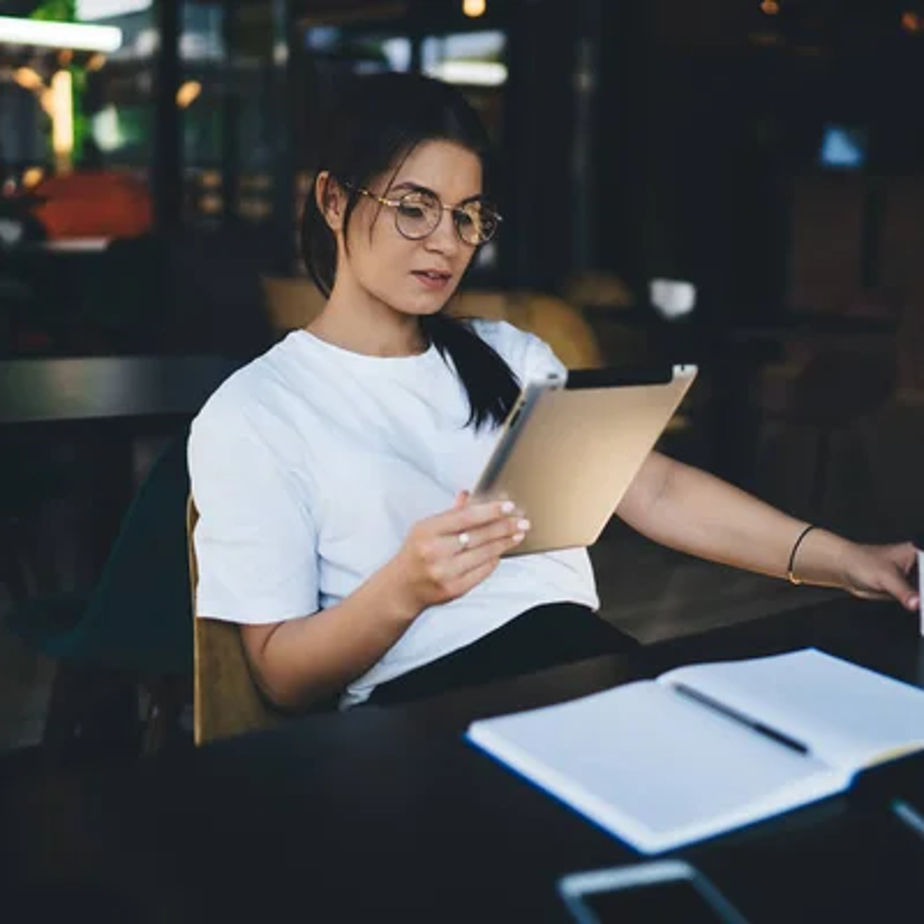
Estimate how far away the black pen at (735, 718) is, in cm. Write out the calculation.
Edges: (671, 683), (809, 752)
Actual span across the line of sight: about 13.3 cm
Span in pixels = sqrt((809 - 671)^2 + (752 - 683)^2) = 154 px
Focal length: about 1390 px
Depth = focal length * actual span / span in pixels = 1390 * 13.3 / 154 = 120.0 cm
